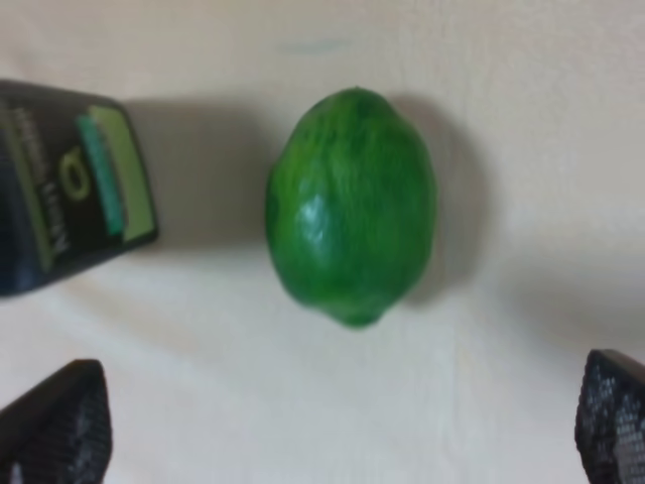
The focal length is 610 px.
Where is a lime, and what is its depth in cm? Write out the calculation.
Position in the image: (352, 207)
Edge pixels: (301, 303), (403, 119)
Apparent size = sqrt((403 - 301)^2 + (303 - 119)^2) = 210 px
Actual size ≈ 7.4 cm
Distance from the camera = focal length * actual size / apparent size = 610 * 7.4 / 210 = 21.5 cm
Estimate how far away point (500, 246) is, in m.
0.253
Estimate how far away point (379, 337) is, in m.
0.264
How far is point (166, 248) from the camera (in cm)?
26.7
